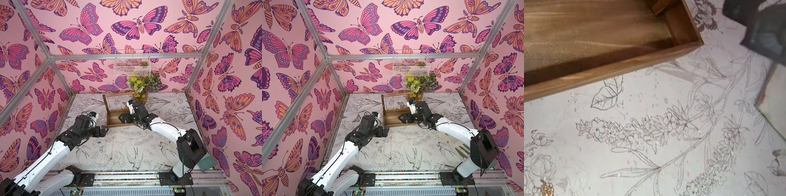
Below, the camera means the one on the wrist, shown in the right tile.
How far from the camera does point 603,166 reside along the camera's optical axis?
287 mm

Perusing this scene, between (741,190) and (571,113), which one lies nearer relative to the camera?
(571,113)

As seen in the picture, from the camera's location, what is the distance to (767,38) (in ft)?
0.471

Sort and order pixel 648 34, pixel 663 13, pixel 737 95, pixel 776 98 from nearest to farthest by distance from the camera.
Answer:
pixel 648 34 < pixel 663 13 < pixel 737 95 < pixel 776 98

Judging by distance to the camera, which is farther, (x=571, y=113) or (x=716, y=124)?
(x=716, y=124)

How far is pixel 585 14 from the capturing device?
327mm

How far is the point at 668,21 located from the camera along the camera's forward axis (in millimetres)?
410

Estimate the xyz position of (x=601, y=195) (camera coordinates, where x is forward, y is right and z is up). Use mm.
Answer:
(276, -57, -100)

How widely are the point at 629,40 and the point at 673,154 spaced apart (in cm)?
15.2

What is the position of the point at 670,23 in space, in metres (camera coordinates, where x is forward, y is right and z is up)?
(0.409, 0.017, 0.101)

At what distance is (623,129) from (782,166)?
27.6 cm

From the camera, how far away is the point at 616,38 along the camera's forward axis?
0.348 meters

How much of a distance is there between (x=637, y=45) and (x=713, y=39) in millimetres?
155

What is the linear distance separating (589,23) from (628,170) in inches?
7.07

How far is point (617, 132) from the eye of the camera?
1.022 feet

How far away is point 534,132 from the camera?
245 mm

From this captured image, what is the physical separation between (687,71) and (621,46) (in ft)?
0.370

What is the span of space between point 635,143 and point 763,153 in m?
0.222

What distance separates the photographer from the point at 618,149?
30.5 centimetres

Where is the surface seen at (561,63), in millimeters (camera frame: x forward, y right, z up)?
(285, -106, 38)

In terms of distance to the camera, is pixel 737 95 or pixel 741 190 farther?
pixel 737 95

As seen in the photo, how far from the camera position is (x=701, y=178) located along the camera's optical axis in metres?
0.373

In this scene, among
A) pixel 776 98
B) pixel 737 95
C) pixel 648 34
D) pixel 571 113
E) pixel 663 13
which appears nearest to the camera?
pixel 571 113
